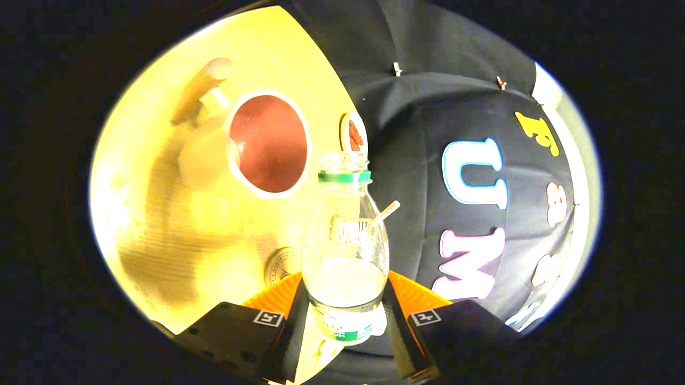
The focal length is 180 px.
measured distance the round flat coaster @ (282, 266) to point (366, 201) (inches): 8.2
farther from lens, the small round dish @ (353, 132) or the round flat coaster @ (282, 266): small round dish
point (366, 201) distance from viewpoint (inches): 3.7
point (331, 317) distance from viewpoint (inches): 3.5
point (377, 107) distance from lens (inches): 30.8
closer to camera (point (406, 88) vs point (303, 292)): point (303, 292)
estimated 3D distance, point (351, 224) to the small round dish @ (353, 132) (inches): 21.1
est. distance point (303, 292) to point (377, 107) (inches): 37.0
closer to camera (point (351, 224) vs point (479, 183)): point (351, 224)
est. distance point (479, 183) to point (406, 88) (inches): 26.1
